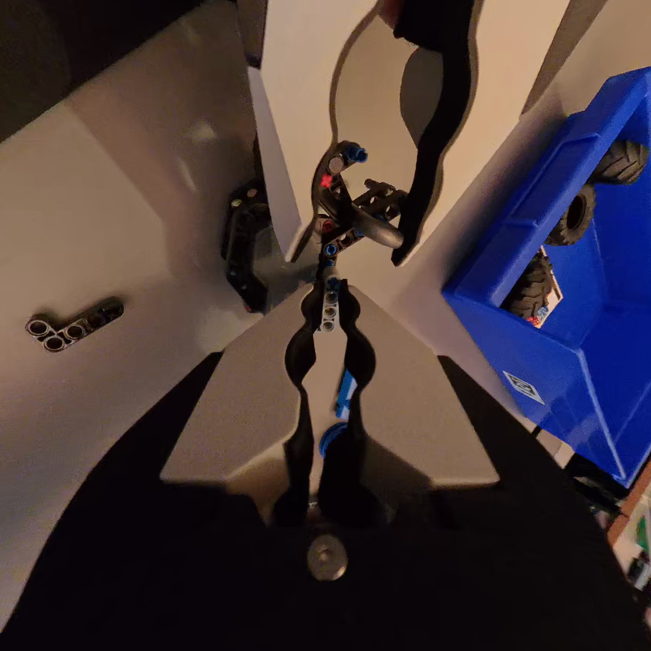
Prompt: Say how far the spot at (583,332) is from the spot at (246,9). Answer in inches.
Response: roughly 19.0 in

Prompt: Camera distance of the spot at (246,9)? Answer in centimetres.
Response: Approximately 7.4 cm.

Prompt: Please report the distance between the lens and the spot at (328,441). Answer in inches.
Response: It's about 9.4 in away.

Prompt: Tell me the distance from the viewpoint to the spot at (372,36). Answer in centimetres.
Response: Its depth is about 17.2 cm.

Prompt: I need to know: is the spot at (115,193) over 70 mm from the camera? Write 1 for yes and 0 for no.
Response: 1

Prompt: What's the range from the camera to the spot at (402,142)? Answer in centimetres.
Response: 20.1 cm.

